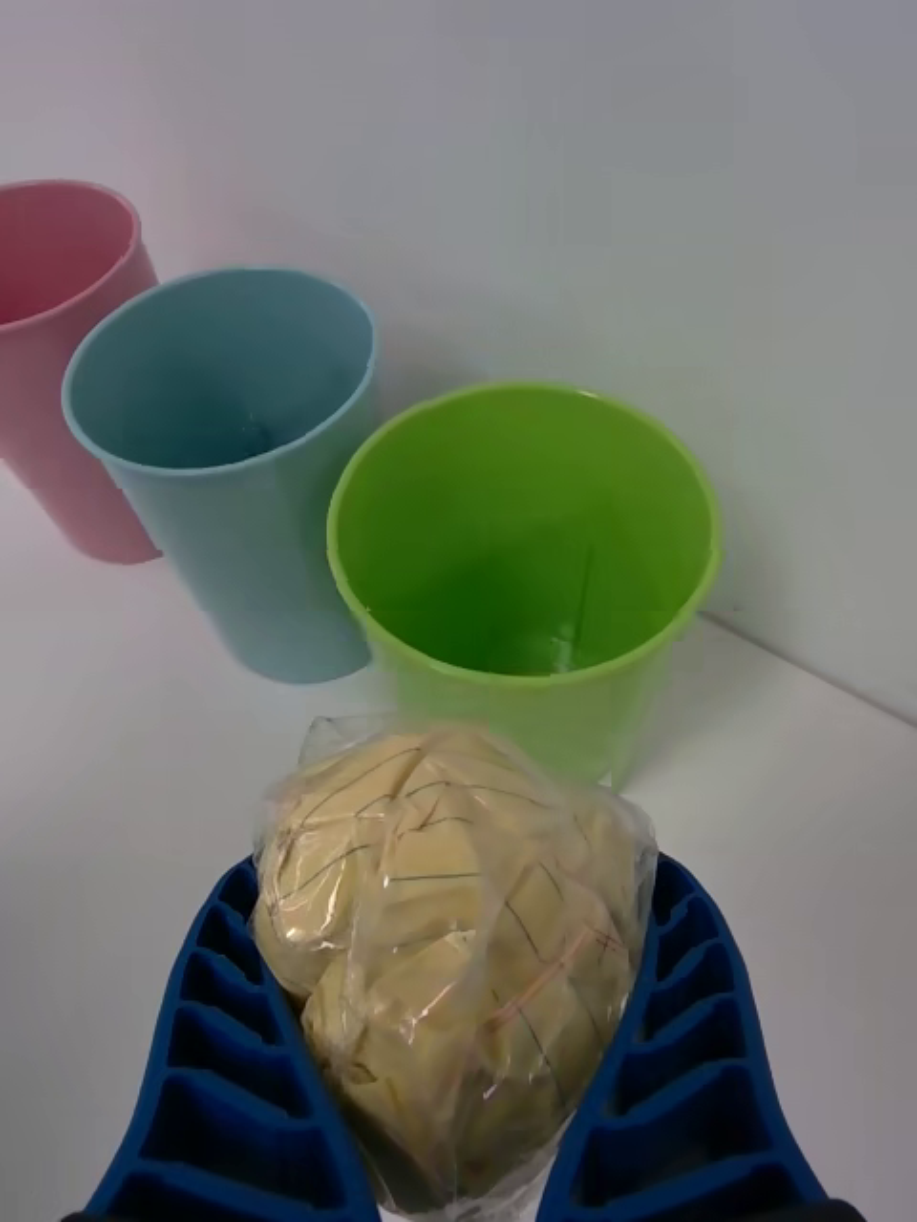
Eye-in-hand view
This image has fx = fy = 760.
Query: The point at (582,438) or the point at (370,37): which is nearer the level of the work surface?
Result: The point at (582,438).
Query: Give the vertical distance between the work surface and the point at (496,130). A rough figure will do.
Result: About 268mm.
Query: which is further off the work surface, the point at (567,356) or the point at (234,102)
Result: The point at (234,102).
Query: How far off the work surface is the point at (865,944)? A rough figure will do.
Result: About 0mm.
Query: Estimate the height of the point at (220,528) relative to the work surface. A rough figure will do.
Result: About 171mm.
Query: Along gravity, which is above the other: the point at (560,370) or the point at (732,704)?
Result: The point at (560,370).
